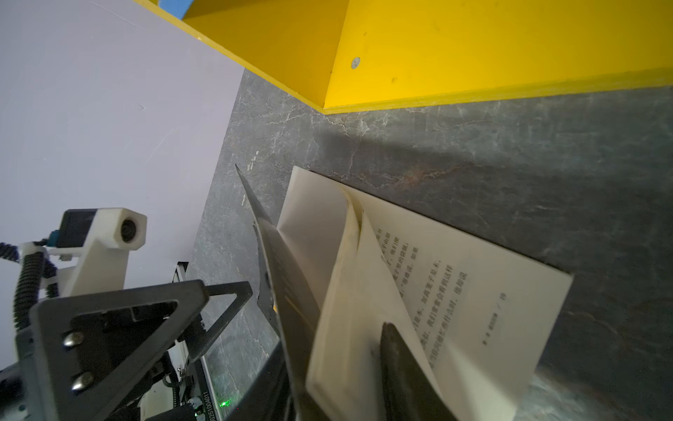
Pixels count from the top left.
Can you tell if pixel x=580, y=347 is closer to the camera than pixel x=464, y=137? Answer in JSON. Answer: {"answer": true}
Relative to pixel x=532, y=367, how far back does pixel x=512, y=96 sit in centimetres? Answer in JSON. Answer: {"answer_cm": 2.1}
Give the depth of pixel x=614, y=290 relative to the camera. In centimetres, please. Answer in JSON. Answer: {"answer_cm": 9.5}
Compare the depth of pixel x=606, y=251 and pixel x=417, y=125; which is closer to the camera? Answer in JSON. Answer: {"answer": "pixel x=606, y=251"}
Measure the straight-line distance from pixel x=417, y=125 to pixel x=614, y=290. In centimetres, please. Answer in JSON. Answer: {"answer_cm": 12.5}
